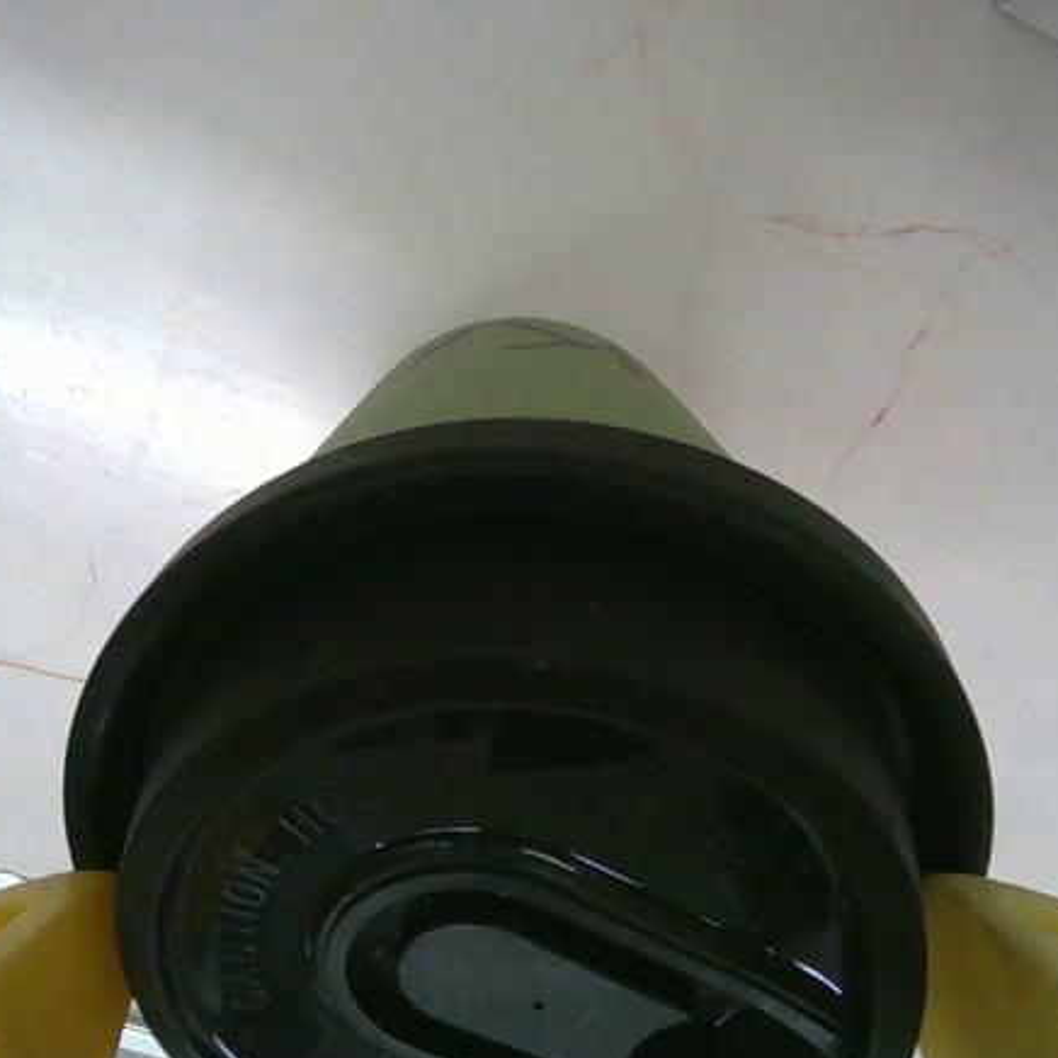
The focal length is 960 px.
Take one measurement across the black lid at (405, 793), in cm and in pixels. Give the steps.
Real size: about 8.4 cm
Edge pixels: (66, 793), (988, 793)
Size in the image = 988 - 66 = 922 px
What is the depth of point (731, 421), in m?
0.186
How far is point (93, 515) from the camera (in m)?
0.197
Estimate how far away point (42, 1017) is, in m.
0.079
